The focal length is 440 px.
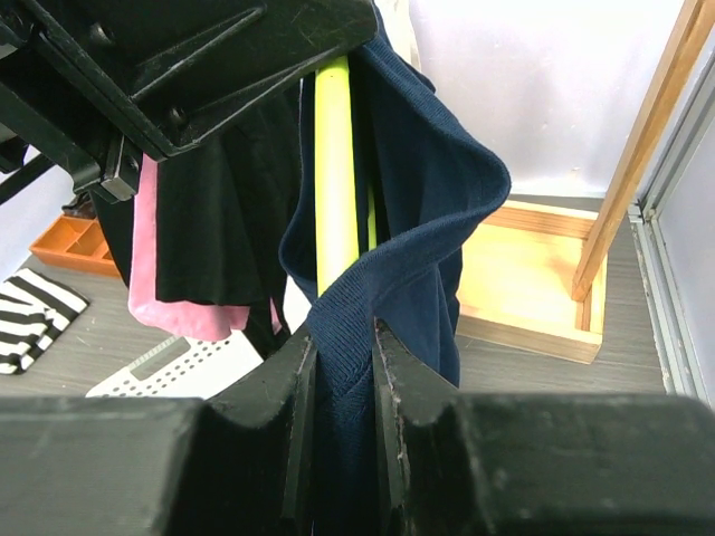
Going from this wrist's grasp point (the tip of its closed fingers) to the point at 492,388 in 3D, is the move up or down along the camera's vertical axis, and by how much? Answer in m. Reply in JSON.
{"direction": "down", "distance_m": 0.132}

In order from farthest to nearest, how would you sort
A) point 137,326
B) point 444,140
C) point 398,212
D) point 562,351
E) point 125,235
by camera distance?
point 137,326 → point 562,351 → point 125,235 → point 398,212 → point 444,140

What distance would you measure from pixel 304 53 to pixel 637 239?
2.437 ft

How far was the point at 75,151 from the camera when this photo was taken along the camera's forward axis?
0.123m

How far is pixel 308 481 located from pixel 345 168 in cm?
8.6

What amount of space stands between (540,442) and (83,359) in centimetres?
80.3

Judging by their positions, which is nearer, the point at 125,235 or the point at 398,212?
the point at 398,212

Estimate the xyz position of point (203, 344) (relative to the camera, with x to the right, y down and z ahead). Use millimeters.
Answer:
(-210, 102, 623)

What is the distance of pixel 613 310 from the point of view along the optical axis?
615mm

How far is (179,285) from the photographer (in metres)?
0.345

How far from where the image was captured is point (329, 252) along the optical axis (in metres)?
0.123

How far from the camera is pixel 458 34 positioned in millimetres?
636

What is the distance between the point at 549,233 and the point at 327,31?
0.664 meters

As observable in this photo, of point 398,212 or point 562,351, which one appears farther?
point 562,351

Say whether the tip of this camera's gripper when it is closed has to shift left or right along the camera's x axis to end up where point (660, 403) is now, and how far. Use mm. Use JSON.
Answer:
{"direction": "right", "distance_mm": 26}

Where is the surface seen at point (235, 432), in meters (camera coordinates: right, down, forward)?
(-0.012, 0.016, 0.043)

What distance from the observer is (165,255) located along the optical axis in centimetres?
33.5

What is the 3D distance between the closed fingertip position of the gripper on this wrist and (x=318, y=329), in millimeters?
39

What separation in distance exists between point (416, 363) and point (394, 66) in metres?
0.108

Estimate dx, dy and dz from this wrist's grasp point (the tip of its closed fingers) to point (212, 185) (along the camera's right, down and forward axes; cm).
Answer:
(-9.9, -8.1, 16.9)

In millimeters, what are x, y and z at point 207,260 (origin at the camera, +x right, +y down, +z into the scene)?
(-110, -9, 334)

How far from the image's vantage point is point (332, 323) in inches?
4.40

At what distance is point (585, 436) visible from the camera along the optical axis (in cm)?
3.2

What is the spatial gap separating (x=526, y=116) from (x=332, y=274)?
70.3 centimetres

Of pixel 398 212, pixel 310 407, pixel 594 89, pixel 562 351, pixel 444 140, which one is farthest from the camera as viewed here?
pixel 594 89

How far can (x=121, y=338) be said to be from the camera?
0.707 metres

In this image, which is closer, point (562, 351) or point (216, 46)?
point (216, 46)
